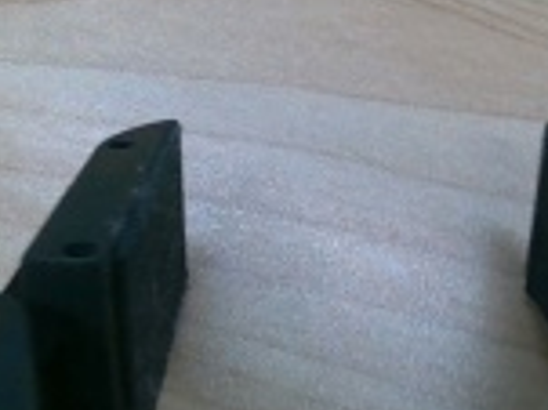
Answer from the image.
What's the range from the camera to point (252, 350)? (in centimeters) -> About 10.9 cm.
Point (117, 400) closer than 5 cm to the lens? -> Nope.
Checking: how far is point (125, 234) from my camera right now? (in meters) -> About 0.075 m.
